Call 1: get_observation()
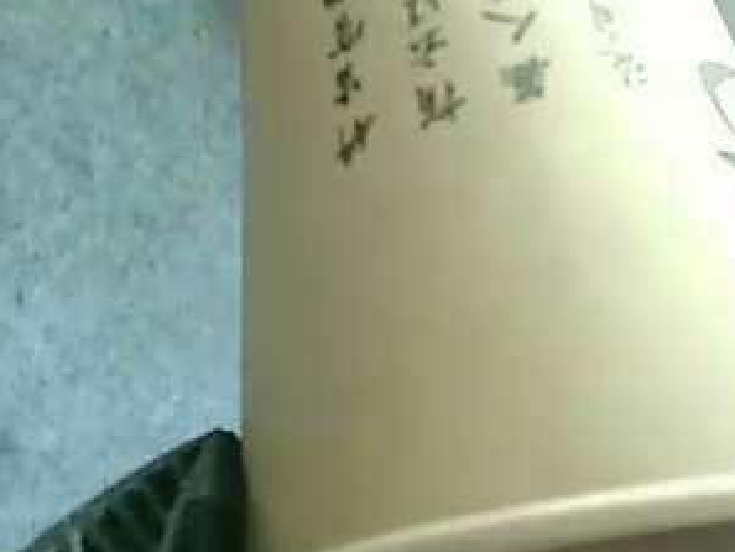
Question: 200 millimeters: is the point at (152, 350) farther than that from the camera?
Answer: yes

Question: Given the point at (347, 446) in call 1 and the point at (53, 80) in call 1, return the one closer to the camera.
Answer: the point at (347, 446) in call 1

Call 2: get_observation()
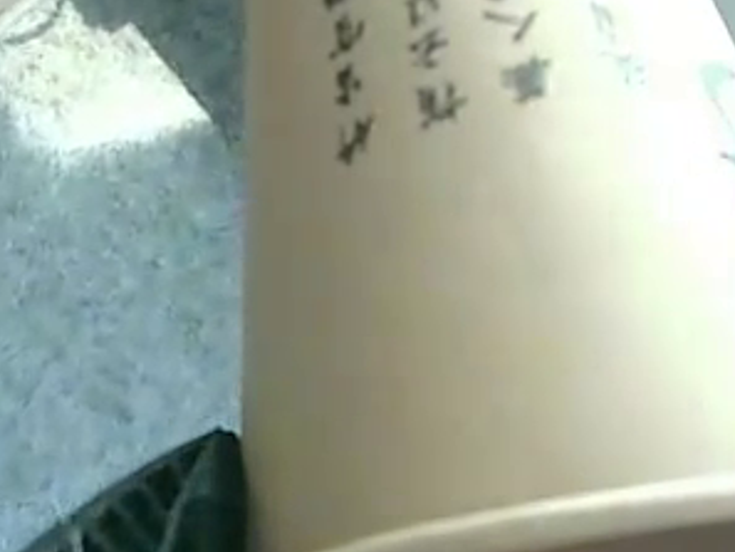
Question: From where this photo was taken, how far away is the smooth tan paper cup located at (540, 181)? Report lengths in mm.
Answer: 103 millimeters

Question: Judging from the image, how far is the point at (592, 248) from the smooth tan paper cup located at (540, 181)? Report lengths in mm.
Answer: 8 millimeters

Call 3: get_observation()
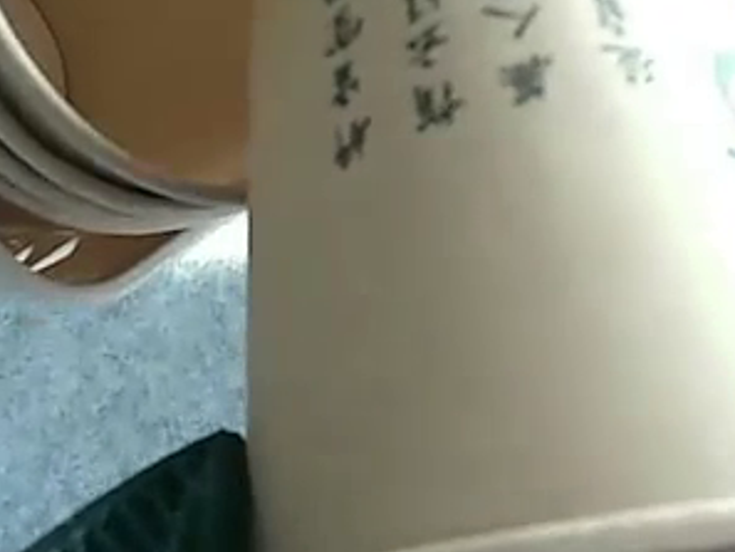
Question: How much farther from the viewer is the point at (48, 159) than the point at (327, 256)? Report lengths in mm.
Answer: 30 millimeters

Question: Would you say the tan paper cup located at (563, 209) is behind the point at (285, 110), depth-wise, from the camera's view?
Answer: no

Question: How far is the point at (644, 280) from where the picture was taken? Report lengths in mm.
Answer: 96 millimeters

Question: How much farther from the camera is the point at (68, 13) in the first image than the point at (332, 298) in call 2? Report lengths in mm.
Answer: 295 millimeters

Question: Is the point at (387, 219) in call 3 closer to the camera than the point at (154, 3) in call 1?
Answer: yes

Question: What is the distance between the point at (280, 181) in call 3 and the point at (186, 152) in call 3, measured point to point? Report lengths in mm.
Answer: 63 millimeters

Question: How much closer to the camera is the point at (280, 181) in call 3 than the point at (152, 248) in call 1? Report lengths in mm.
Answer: 297 millimeters

